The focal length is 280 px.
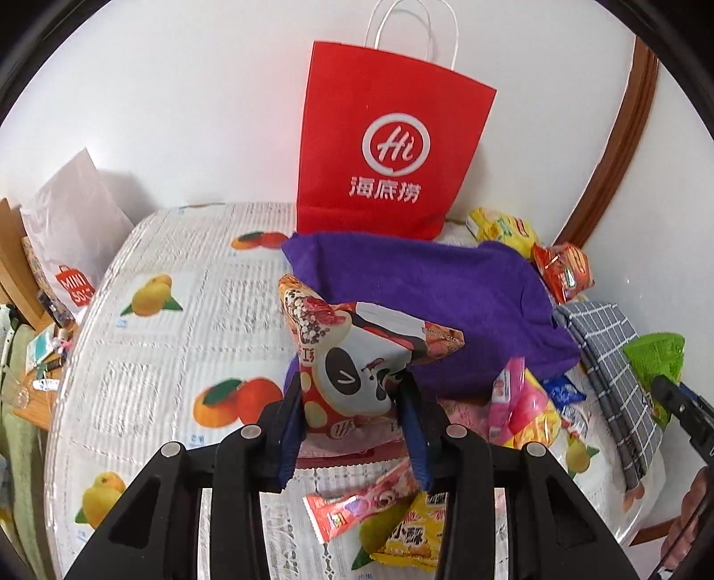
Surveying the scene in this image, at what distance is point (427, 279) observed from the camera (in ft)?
1.17

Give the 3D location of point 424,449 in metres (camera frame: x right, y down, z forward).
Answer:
(0.021, 0.040, 0.070)

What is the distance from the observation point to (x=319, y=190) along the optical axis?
1.077 ft

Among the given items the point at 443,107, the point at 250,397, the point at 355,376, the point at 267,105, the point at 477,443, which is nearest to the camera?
the point at 477,443

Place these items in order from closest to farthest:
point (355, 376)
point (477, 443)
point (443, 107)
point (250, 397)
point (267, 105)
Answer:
point (477, 443), point (355, 376), point (250, 397), point (443, 107), point (267, 105)

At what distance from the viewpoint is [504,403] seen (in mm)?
195

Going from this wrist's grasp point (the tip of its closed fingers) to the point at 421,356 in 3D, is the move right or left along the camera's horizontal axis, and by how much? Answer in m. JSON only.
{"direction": "right", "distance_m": 0.026}

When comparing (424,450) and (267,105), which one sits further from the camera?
(267,105)

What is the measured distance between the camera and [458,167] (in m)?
0.32

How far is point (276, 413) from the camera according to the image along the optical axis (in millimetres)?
84

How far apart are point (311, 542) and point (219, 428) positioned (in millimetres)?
117

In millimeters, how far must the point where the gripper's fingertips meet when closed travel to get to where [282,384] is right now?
121

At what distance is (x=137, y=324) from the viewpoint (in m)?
0.24

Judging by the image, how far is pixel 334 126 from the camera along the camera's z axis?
26.0 cm

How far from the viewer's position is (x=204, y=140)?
0.32 m

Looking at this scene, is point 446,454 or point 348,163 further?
point 348,163

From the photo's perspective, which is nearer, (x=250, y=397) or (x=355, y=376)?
(x=355, y=376)

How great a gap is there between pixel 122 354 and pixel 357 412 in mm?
271

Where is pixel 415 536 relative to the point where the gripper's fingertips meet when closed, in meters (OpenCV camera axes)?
(0.041, 0.114, 0.000)

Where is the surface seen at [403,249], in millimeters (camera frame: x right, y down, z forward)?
(67, -80, 355)

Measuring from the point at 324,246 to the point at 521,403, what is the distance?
0.27 metres

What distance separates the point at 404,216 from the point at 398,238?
0.152 ft

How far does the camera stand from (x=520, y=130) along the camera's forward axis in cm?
36.4

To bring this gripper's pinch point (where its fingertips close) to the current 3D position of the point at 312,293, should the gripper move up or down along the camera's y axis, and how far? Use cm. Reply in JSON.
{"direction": "up", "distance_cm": 4.1}

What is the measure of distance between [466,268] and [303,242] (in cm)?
23.7

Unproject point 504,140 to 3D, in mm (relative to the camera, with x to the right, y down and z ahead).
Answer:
(286, -318, 386)

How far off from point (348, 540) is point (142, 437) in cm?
19.0
